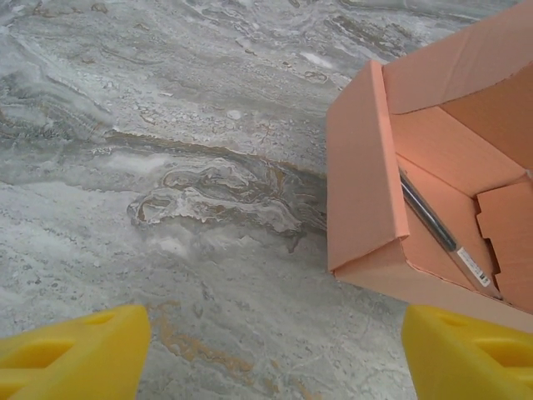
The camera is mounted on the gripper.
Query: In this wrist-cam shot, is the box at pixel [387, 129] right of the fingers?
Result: yep
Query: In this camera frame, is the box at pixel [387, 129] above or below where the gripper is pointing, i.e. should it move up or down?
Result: up
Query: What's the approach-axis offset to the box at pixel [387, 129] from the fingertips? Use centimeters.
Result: 7.0 centimeters
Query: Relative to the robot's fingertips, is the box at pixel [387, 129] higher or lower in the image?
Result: higher
